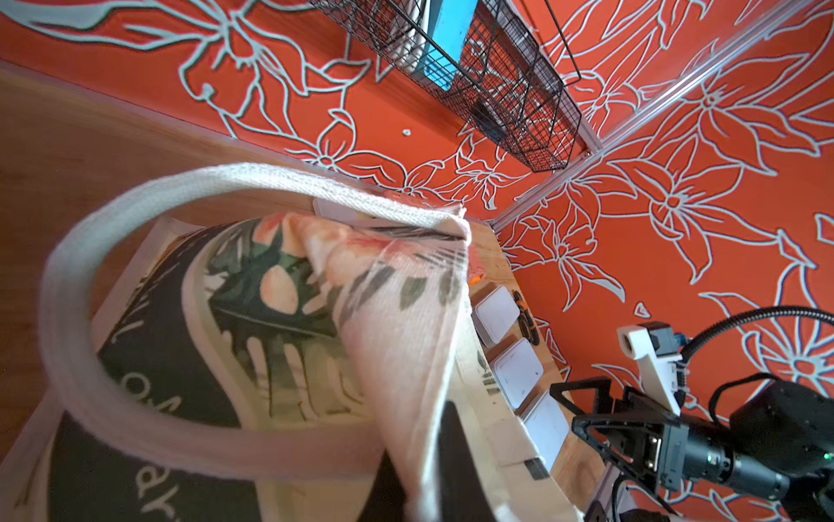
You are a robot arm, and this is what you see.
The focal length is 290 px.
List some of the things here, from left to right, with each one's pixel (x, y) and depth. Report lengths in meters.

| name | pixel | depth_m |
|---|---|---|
| white plastic box | [493, 316] | 0.691 |
| white plastic box | [517, 371] | 0.641 |
| white plastic box | [546, 425] | 0.622 |

